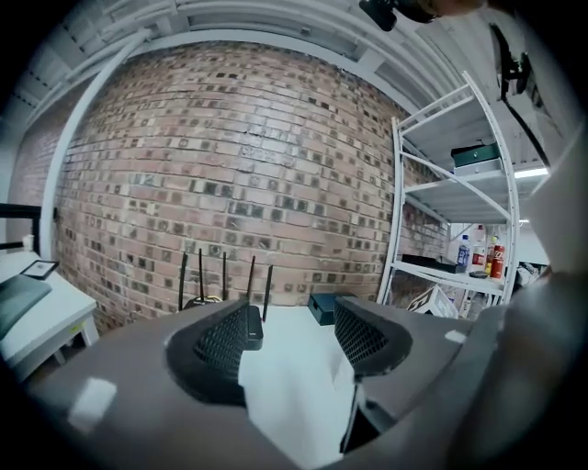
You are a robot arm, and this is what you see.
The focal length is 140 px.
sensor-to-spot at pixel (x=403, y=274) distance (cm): 77.6
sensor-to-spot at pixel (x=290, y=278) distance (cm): 57.8
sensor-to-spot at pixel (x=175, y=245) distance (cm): 45.3
